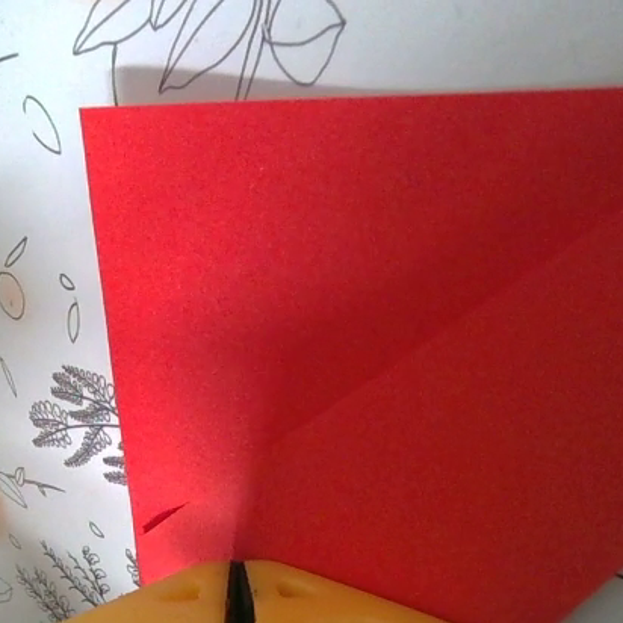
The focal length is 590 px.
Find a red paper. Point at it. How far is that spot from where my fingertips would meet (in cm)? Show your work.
Where the fingertips would meet: at (241, 587), depth: about 9.3 cm
Red paper: at (413, 324), depth: about 6.3 cm
Ahead = object depth - fingertip depth = 6.3 - 9.3 = -3.0 cm
Right of the fingertips: about 1.8 cm
Down from the fingertips: about -4.0 cm
Distance = sqrt(ahead^2 + right^2 + down^2) = sqrt((-3.0)^2 + 1.8^2 + (-4.0)^2) = 5.3 cm
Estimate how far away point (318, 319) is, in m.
0.069
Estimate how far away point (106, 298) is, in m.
0.091
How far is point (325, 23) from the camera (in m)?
0.060
